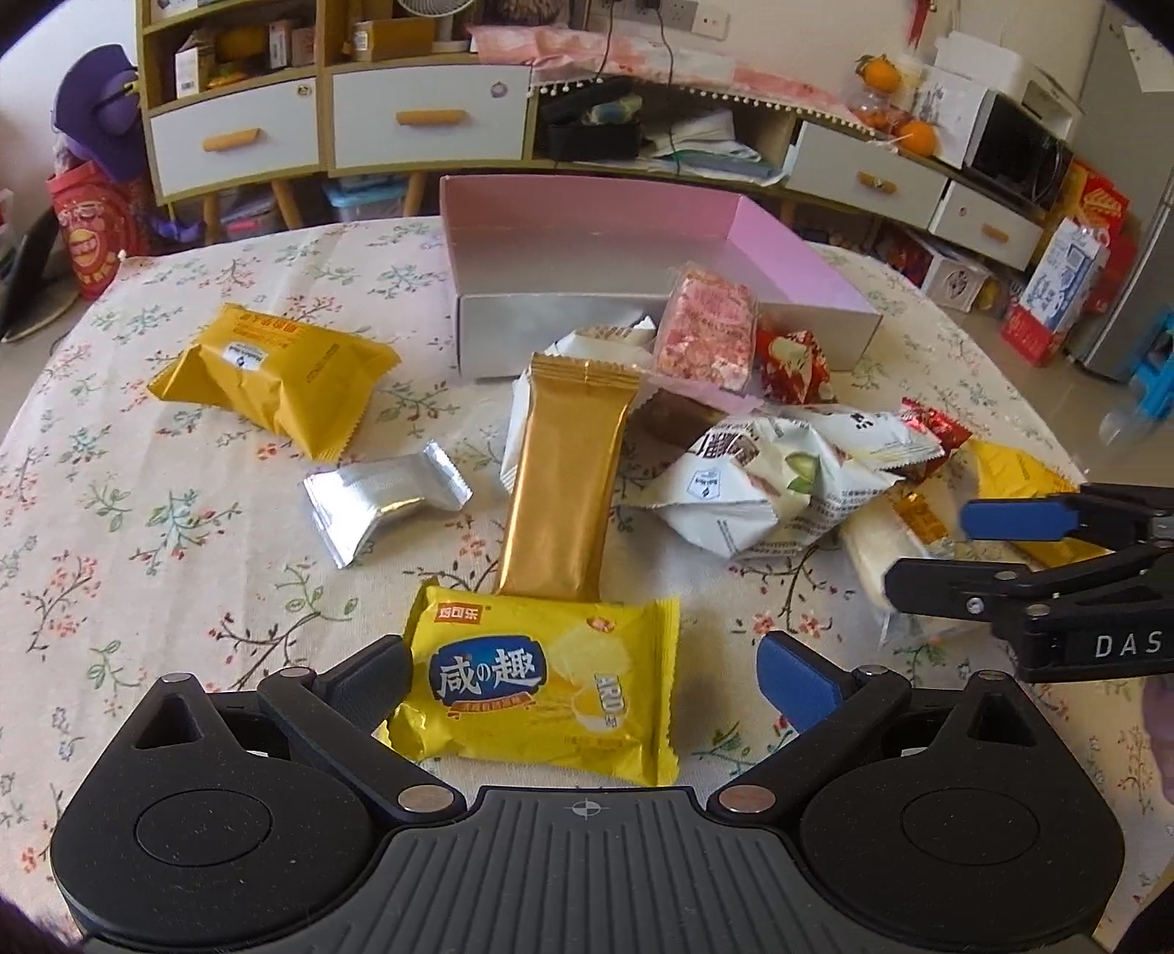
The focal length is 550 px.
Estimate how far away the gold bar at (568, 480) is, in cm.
19.1
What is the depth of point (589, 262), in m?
0.355
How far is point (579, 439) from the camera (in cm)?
19.1
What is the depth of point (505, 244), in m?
0.358
